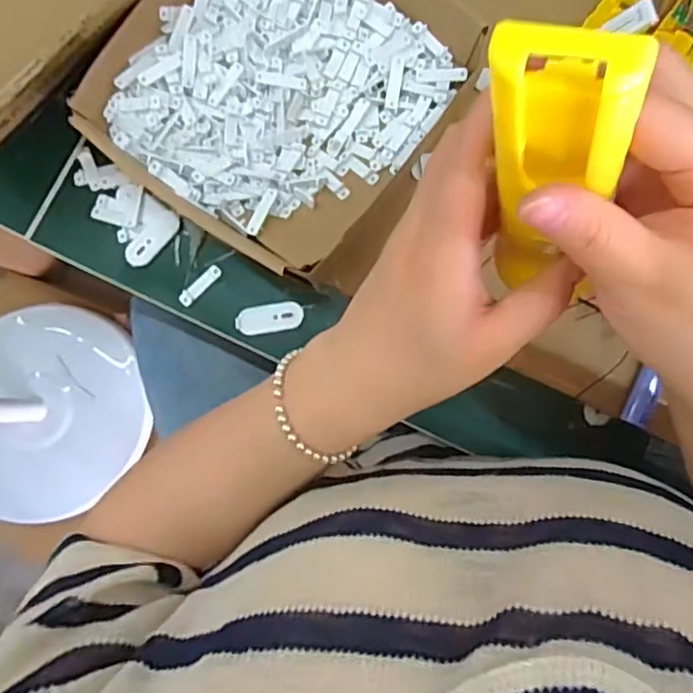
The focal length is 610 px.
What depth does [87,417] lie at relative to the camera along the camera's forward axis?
3.699 ft

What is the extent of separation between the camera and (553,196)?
0.176m

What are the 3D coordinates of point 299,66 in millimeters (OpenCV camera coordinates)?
(-34, -210, 447)

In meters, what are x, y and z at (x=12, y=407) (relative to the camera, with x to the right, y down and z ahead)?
(-0.543, 0.093, 1.094)

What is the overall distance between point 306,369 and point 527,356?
0.694 ft

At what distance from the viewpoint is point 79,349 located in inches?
47.92

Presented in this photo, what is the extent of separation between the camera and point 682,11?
0.396 metres

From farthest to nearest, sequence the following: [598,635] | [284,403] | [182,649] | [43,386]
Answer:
[43,386] > [284,403] > [182,649] > [598,635]

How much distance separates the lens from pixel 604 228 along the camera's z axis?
0.598 feet

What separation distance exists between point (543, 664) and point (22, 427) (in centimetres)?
108.1

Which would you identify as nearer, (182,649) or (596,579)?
(596,579)

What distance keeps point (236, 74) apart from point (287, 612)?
365mm

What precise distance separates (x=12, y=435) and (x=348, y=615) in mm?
1037

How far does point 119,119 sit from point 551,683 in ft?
1.402

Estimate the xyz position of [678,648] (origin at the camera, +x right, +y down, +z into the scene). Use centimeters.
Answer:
(11.1, 9.9, 20.3)

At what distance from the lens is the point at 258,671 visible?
23.0 cm

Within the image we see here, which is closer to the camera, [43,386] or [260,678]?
[260,678]

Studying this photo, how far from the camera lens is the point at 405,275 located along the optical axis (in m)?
0.242

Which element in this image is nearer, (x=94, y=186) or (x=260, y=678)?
(x=260, y=678)

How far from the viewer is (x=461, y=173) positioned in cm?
21.6

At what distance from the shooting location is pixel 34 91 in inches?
16.61

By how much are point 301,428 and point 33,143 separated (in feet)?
1.144

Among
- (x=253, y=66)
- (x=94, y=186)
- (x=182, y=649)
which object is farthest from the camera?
(x=94, y=186)
